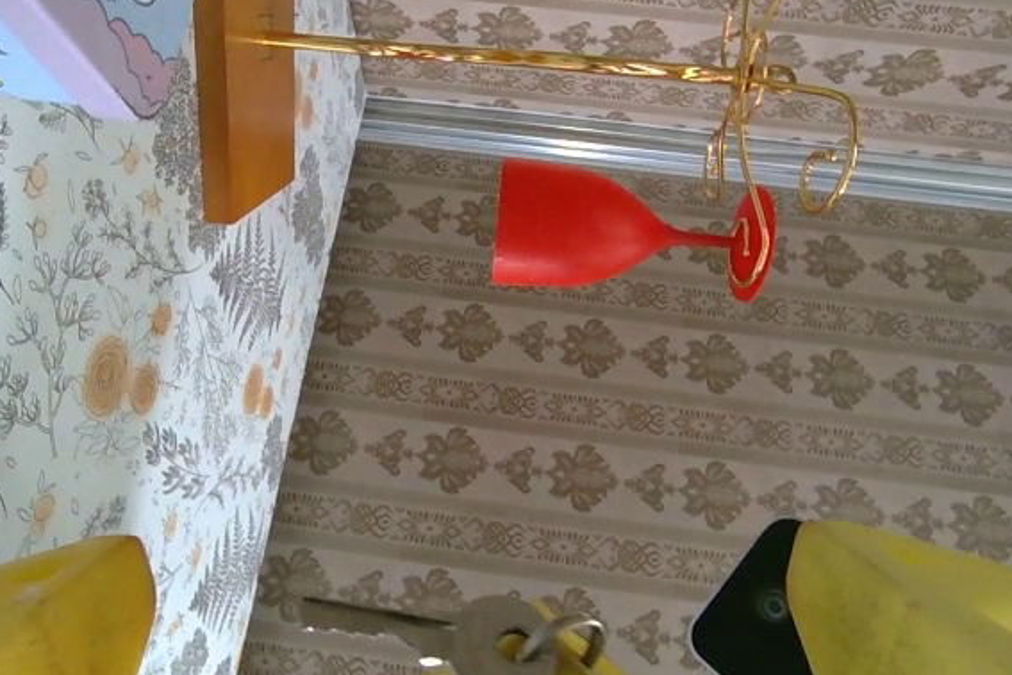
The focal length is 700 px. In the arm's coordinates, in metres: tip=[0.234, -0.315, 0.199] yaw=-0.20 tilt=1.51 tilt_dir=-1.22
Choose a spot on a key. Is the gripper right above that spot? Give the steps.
Key: at (468, 647)
Going straight down, the gripper lands: left of the picture
Gap right in the picture ~ -0.010 m (measured parallel to the ground, though from here the point appears right of the landing spot)
Gap up in the picture ~ 0.003 m
Picture right, in the arm's axes = (cos(yaw), sin(yaw)) = (cos(-0.20), sin(-0.20)) = (0.980, -0.199)
Picture up, in the arm's axes = (-sin(yaw), cos(yaw)) = (0.199, 0.980)
Move = gap right * picture right + gap up * picture up = -0.010 * (0.980, -0.199) + 0.003 * (0.199, 0.980) = (-0.009, 0.005) m
Goal = tip + move = (0.234, -0.315) + (-0.009, 0.005) = (0.225, -0.310) m
Length of the move = sqrt((-0.009)**2 + 0.005**2) = 0.010 m
Lined up (within 0.02 m)? 0.010 < 0.02, so yes
